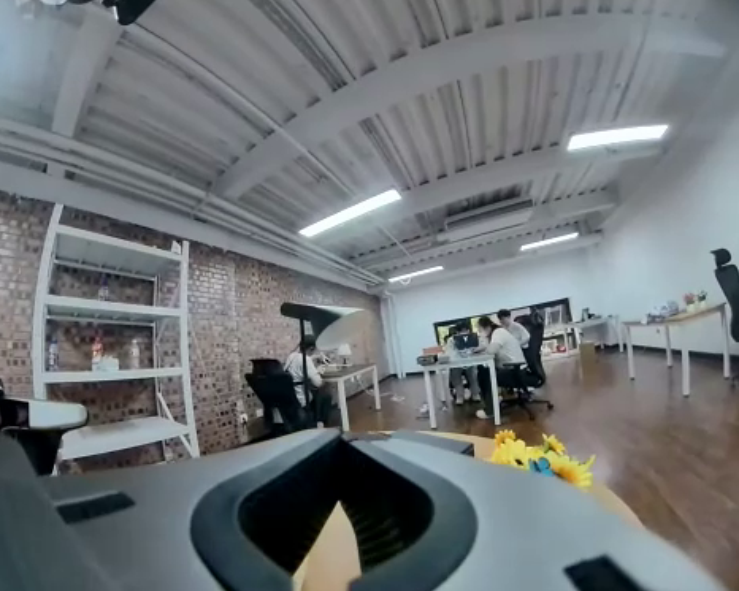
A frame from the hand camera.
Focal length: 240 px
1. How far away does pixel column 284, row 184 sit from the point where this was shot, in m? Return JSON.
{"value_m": 2.56}
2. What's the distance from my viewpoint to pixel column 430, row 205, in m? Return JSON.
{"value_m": 3.10}
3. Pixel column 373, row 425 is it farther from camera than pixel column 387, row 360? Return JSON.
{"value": false}
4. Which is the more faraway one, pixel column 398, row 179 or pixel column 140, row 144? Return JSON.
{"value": "pixel column 398, row 179"}
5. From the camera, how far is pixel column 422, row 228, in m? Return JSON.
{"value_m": 4.32}
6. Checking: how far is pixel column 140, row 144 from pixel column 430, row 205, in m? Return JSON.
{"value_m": 3.33}
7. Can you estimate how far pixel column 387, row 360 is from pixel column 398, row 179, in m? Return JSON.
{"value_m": 4.32}
